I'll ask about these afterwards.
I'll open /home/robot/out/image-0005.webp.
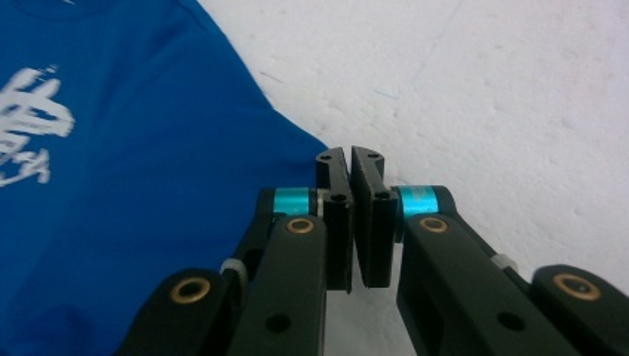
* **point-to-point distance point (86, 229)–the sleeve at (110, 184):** 0.019 m
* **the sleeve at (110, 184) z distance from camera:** 0.128 m
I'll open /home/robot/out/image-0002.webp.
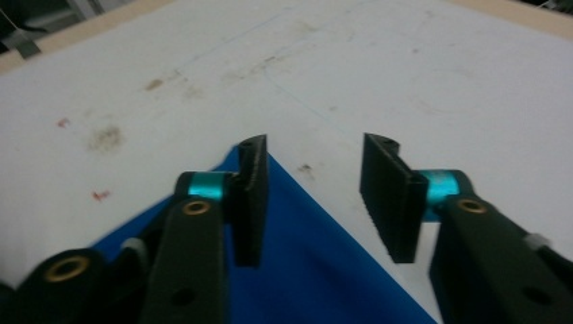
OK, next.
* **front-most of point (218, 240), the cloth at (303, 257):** point (218, 240)
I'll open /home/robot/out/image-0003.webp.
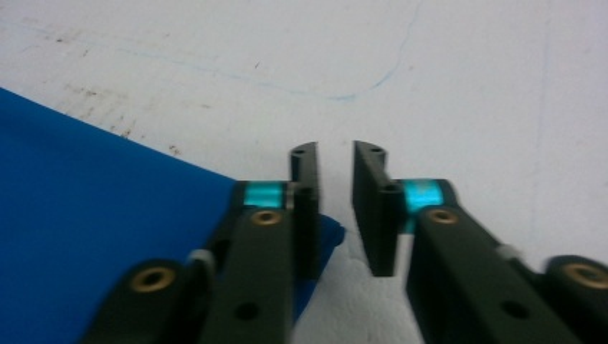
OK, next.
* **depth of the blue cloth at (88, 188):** 0.135 m
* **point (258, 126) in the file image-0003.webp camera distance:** 0.156 m
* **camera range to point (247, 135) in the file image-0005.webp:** 0.131 m
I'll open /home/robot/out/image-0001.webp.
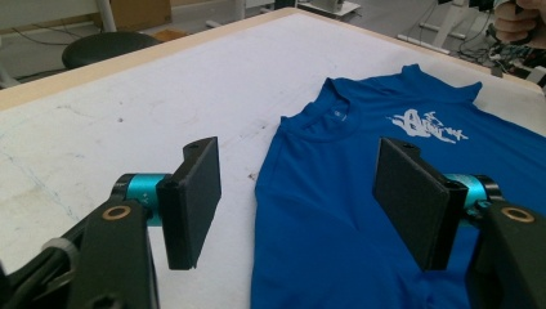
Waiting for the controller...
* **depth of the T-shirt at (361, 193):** 0.249 m
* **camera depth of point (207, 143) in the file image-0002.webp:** 0.213 m
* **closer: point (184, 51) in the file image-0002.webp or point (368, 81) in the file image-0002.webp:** point (368, 81) in the file image-0002.webp
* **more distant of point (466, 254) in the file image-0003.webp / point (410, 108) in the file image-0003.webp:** point (410, 108) in the file image-0003.webp
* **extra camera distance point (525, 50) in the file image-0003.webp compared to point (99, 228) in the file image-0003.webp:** 0.045 m
